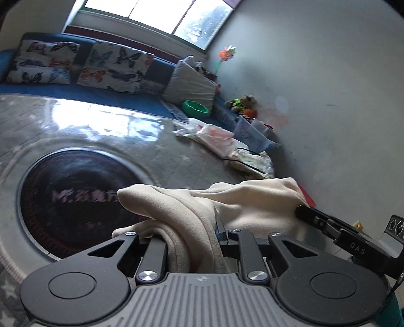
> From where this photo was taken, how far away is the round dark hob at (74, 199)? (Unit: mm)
236 millimetres
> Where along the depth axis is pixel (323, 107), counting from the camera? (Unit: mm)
1414 millimetres
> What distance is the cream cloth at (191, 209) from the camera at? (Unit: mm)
115 millimetres
